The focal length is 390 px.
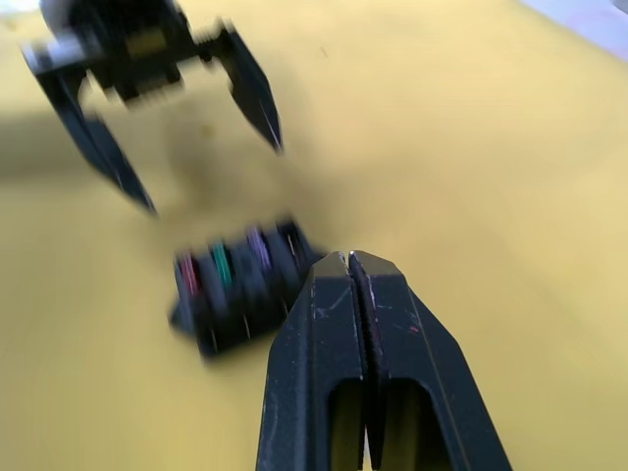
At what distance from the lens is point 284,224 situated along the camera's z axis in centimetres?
18.4

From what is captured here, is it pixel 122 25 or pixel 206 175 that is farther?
pixel 206 175

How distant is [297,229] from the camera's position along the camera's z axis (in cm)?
18.2

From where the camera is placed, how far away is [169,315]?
17.9 centimetres

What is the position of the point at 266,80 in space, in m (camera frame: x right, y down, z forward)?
(-0.026, -0.085, 0.216)

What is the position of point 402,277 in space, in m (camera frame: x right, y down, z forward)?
(0.018, 0.009, 0.078)

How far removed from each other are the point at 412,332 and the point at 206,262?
0.415ft

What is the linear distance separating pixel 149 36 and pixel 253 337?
0.157 m

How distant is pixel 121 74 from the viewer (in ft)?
0.673

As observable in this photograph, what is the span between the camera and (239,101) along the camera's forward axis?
0.228 meters

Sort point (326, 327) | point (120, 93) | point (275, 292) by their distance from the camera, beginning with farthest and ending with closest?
point (120, 93) → point (275, 292) → point (326, 327)

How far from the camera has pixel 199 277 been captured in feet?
0.560

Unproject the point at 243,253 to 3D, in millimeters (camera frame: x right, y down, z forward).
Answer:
(-31, 10, 175)

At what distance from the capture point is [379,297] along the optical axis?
7.2cm

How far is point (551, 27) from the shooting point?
0.325 metres

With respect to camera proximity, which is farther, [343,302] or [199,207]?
[199,207]

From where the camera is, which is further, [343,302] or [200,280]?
[200,280]

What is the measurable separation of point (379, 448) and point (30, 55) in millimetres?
219

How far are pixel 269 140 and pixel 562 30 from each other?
0.936 ft

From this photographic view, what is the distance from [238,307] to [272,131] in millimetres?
99

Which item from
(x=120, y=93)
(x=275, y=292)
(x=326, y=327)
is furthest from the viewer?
(x=120, y=93)

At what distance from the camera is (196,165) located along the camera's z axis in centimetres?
23.8

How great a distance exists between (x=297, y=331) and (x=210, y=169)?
188 mm
